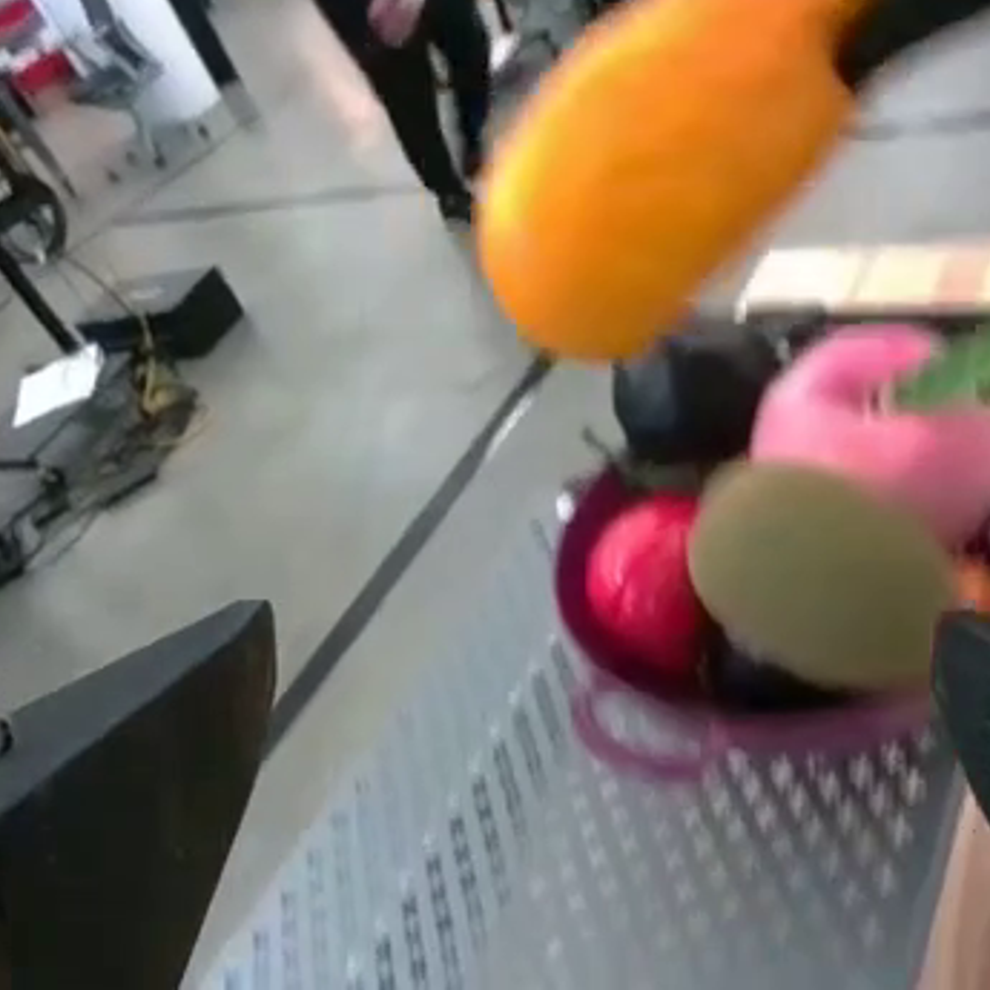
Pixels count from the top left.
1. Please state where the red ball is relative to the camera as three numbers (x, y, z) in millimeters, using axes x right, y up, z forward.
36, -33, 288
